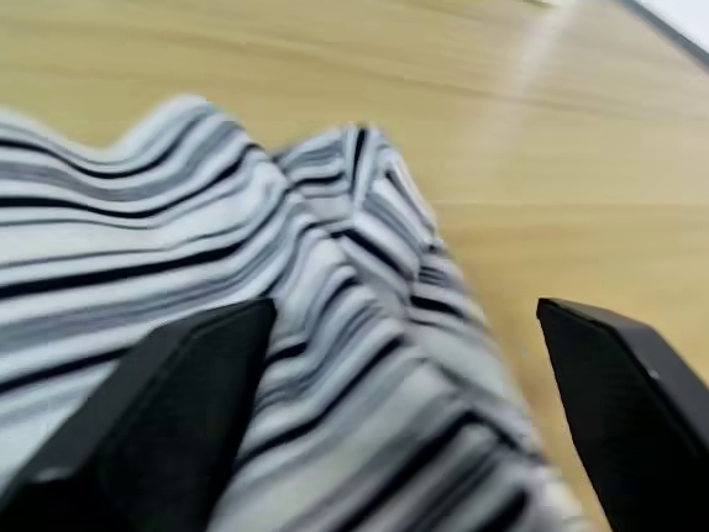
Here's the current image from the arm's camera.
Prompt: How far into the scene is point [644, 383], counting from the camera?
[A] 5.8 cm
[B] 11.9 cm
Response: [A] 5.8 cm

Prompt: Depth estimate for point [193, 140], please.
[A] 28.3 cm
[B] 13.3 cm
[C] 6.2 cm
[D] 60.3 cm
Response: [B] 13.3 cm

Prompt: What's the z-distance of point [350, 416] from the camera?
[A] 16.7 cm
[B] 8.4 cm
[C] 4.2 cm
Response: [B] 8.4 cm

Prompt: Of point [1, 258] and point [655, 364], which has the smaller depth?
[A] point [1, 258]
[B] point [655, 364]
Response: [B] point [655, 364]

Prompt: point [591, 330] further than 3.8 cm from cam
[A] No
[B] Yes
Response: [B] Yes

